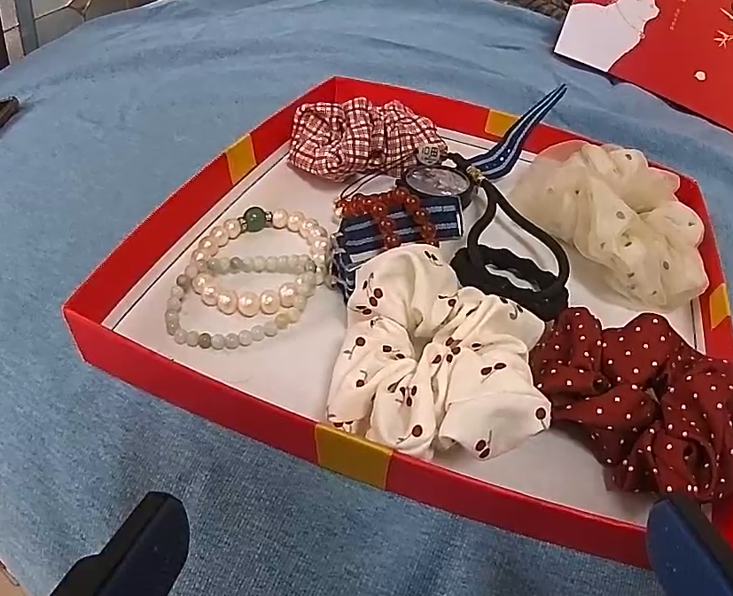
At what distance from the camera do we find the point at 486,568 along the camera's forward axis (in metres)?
0.158

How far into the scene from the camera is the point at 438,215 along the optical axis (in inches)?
10.28

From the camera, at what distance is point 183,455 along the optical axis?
182mm

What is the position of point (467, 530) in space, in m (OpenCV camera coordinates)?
(0.033, 0.077, 0.167)

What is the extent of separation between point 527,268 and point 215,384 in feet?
0.493

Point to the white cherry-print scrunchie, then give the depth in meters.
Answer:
[433,358], 0.170 meters

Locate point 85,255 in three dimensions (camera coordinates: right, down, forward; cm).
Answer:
(-14.5, -2.4, 25.4)

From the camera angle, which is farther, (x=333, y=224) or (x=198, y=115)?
(x=198, y=115)

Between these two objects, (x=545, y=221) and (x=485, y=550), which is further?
(x=545, y=221)

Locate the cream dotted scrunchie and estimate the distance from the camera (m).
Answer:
(619, 221), 0.243 m

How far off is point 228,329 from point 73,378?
71 mm

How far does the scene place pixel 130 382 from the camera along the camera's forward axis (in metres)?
0.200

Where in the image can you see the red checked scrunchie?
[354, 137]

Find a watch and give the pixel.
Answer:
[438, 181]

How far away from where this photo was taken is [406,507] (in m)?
0.172

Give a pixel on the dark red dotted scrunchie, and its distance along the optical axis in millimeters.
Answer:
(646, 403), 170 millimeters

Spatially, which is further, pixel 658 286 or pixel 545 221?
pixel 545 221

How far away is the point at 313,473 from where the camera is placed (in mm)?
180

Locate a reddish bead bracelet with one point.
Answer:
(385, 212)

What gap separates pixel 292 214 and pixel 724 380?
208mm

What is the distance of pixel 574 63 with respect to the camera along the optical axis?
1.745 ft

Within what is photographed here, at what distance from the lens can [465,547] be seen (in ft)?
0.534

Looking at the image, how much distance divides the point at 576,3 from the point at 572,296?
43.5 centimetres
